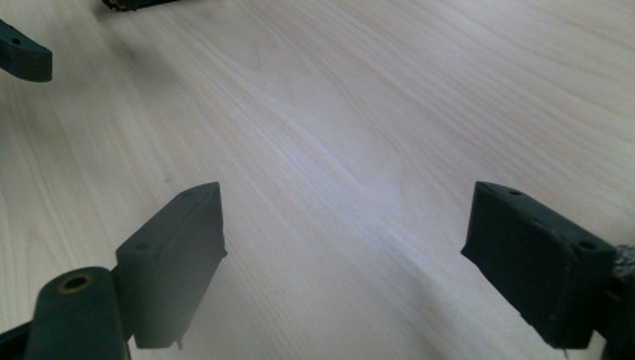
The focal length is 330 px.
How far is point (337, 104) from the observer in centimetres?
19.8

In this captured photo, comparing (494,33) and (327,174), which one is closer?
(327,174)

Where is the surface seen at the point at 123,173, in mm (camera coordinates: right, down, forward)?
(-117, -4, 196)

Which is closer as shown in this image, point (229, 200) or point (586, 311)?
point (586, 311)

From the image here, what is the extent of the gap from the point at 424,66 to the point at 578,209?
11.3 cm

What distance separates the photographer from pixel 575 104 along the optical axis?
175 millimetres

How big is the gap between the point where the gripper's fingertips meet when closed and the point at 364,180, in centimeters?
6.1

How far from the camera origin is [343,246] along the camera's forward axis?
0.155m

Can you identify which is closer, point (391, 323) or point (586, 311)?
point (586, 311)

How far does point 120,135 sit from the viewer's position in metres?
0.211

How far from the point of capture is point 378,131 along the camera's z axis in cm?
18.4

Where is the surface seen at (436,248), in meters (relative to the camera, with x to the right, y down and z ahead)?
(0.055, 0.031, 0.149)

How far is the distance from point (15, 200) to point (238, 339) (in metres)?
0.170

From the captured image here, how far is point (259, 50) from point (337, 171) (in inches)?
4.59

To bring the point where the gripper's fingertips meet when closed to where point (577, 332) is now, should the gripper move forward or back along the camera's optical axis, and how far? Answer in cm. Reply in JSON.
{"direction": "back", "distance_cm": 4.6}

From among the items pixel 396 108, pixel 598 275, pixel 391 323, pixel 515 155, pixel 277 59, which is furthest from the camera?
pixel 277 59

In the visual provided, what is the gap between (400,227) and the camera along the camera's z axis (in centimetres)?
15.6

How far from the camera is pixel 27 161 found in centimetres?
21.2

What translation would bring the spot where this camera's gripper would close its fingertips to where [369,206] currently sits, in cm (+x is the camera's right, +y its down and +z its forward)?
(1.7, 0.7, 5.1)

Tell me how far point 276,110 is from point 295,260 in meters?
0.095

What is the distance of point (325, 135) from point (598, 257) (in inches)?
5.55

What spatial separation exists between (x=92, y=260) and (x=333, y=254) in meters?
0.128

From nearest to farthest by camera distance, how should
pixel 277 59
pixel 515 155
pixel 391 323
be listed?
pixel 391 323 → pixel 515 155 → pixel 277 59

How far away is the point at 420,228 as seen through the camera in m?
0.154

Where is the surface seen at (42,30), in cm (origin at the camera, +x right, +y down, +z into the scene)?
(-24.3, -13.2, 28.7)

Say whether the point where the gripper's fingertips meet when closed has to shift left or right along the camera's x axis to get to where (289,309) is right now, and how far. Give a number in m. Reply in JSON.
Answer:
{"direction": "left", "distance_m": 0.021}

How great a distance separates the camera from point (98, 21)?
28.1 cm
